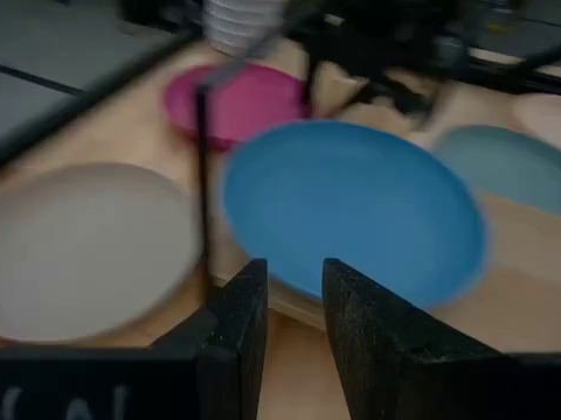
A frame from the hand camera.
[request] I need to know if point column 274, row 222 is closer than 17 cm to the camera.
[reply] No
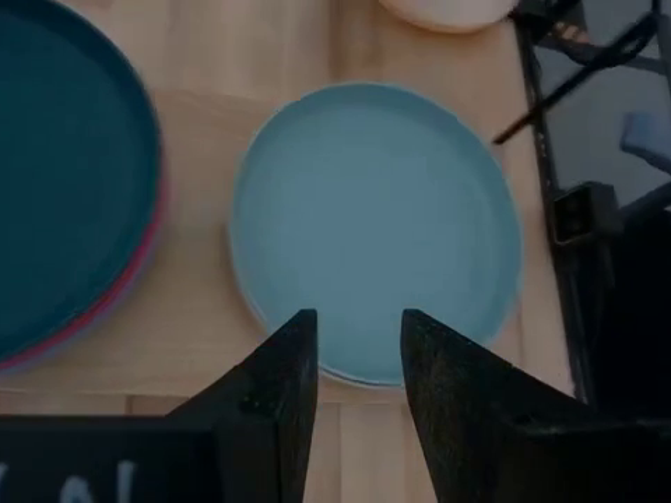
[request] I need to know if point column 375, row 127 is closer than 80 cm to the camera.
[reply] Yes
